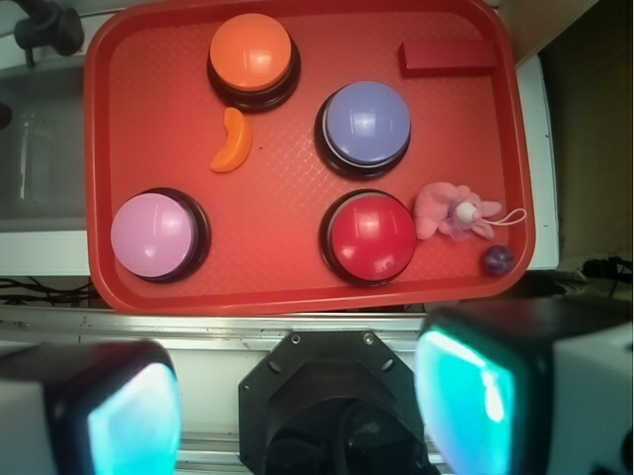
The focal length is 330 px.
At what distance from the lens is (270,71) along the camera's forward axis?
27.3 cm

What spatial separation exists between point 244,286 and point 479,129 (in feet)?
0.905

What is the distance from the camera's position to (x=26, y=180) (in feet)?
1.055

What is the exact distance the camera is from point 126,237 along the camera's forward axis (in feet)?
0.879

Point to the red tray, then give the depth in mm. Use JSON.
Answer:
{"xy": [288, 268], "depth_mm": 305}

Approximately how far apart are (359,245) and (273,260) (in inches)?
3.19

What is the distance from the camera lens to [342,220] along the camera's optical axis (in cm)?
27.9

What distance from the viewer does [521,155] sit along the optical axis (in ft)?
0.982

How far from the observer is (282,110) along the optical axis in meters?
0.307

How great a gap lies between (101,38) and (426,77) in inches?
12.61

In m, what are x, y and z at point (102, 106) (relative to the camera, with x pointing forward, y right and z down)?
(0.301, -0.191, -0.131)

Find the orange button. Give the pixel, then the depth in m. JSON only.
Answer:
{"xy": [253, 54], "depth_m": 0.271}

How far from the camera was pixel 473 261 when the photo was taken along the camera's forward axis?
1.008 ft

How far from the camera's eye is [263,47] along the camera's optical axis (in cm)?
27.0

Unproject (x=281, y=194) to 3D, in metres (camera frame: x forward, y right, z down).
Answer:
(0.305, -0.018, -0.045)

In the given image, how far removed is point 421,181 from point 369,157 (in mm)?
66

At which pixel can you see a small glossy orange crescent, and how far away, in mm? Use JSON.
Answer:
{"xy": [233, 142], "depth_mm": 292}
